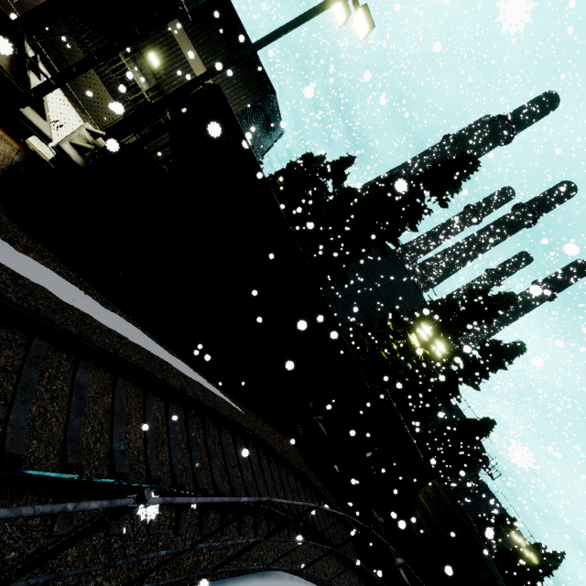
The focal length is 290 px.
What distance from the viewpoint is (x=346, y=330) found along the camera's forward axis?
25422 mm

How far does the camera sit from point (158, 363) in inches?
278

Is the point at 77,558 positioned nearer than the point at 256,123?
Yes

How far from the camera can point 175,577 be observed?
14.1 ft

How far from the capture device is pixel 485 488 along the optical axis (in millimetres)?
43250

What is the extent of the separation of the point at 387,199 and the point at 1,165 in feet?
71.2

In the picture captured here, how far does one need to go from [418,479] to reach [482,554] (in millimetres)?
9057

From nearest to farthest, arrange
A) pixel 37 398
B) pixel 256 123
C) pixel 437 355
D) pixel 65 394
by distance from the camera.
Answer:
pixel 37 398
pixel 65 394
pixel 256 123
pixel 437 355

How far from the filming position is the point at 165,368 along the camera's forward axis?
720 centimetres

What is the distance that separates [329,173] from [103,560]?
16.7m

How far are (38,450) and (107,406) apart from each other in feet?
4.35

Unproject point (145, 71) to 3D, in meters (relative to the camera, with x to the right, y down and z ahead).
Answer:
(-6.18, -9.24, 12.24)

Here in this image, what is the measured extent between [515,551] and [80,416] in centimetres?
3875

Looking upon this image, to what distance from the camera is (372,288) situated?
25578mm

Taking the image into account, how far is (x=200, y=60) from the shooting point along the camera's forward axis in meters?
12.4

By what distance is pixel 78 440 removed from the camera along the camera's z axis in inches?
155

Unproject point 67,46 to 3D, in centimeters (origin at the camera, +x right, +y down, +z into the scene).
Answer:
(-861, -941, 1117)

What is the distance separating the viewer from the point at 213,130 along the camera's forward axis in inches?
150

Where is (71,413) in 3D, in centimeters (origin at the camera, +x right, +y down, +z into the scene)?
(-307, 167, 407)

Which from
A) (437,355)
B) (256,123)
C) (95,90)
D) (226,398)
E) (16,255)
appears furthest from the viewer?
(437,355)

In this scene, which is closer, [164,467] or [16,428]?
[16,428]

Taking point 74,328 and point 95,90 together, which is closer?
point 74,328

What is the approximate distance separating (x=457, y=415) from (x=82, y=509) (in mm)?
40851
